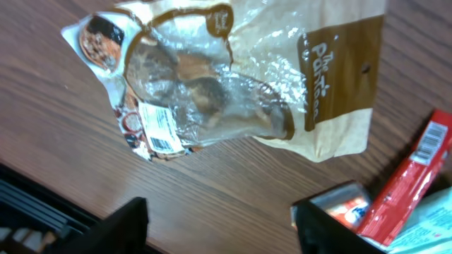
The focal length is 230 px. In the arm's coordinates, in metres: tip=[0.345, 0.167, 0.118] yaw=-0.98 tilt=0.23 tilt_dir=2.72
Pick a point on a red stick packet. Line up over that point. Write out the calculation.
Red stick packet: at (405, 188)
Where the gripper would land: (249, 103)
Gap right in the image ≈ 0.134 m
Gap up in the image ≈ -0.063 m
Image right, in the arm's axes = (cos(yaw), sin(yaw)) = (cos(-0.98), sin(-0.98)) = (0.557, -0.830)
Image up, in the arm's axes = (-sin(yaw), cos(yaw)) = (0.830, 0.557)
Move = gap right × image right + gap up × image up = 0.134 × (0.557, -0.830) + (-0.063) × (0.830, 0.557) = (0.022, -0.146) m
Goal = tip + move = (0.345, 0.167) + (0.022, -0.146) = (0.367, 0.021) m
Distance to move = √(0.022² + (-0.146)²) = 0.148 m
Already lined up (within 0.02 m)? 0.148 ≥ 0.02, so no
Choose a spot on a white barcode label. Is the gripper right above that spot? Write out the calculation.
White barcode label: at (433, 136)
Where the gripper would land: (249, 103)
Gap right in the image ≈ 0.142 m
Gap up in the image ≈ -0.020 m
Image right, in the arm's axes = (cos(yaw), sin(yaw)) = (cos(-0.98), sin(-0.98)) = (0.557, -0.830)
Image up, in the arm's axes = (-sin(yaw), cos(yaw)) = (0.830, 0.557)
Move = gap right × image right + gap up × image up = 0.142 × (0.557, -0.830) + (-0.020) × (0.830, 0.557) = (0.062, -0.129) m
Goal = tip + move = (0.345, 0.167) + (0.062, -0.129) = (0.407, 0.038) m
Distance to move = √(0.062² + (-0.129)²) = 0.143 m
Lined up (within 0.02 m)? 0.143 ≥ 0.02, so no
